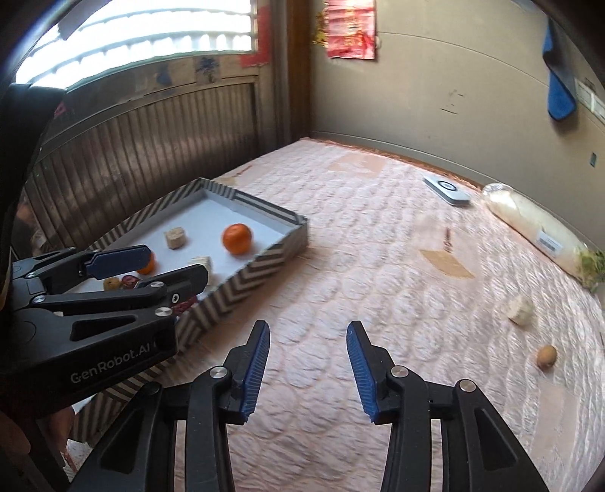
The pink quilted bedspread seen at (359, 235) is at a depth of 275 millimeters.
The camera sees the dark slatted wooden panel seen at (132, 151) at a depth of 326 millimeters.
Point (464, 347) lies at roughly 166 millimeters from the camera.
